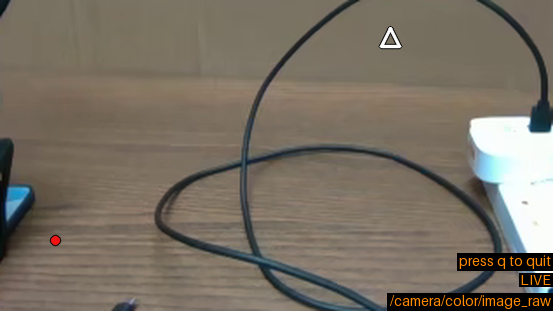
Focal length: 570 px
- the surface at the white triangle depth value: 59.3cm.
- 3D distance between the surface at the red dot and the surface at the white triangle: 38.4cm.
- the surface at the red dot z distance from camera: 40.1cm.
